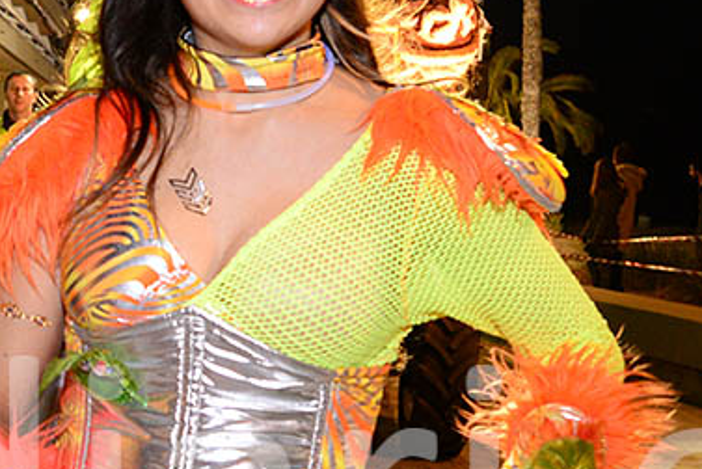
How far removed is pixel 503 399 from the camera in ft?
6.19

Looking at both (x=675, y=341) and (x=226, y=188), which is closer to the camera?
(x=226, y=188)

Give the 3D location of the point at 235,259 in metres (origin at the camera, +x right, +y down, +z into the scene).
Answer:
(-0.16, 0.03, 1.72)

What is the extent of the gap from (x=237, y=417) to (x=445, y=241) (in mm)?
381

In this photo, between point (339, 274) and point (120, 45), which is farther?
point (120, 45)

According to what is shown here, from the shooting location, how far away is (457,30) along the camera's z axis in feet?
18.9

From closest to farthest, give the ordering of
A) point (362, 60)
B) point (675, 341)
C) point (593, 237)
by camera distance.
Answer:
point (362, 60)
point (675, 341)
point (593, 237)

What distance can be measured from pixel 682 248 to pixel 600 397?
72.7ft

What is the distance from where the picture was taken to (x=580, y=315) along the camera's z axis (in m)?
1.79

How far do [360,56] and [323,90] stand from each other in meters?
0.15

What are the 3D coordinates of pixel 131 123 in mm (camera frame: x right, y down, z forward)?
(-333, -167, 1895)

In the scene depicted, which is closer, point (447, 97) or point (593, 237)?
point (447, 97)

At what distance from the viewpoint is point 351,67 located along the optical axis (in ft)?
6.59

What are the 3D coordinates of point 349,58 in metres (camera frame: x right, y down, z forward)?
(0.00, -0.28, 2.04)

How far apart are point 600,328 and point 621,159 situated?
16.2 m

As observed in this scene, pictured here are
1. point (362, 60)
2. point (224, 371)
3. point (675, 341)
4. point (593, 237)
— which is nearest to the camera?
point (224, 371)

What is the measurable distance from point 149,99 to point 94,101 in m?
0.09

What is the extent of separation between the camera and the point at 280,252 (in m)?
1.72

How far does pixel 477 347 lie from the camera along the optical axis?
24.1 ft

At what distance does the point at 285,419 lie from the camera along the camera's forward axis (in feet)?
5.70

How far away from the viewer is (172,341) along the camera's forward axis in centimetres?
171

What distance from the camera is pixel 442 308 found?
185cm

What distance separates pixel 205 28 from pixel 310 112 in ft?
0.66
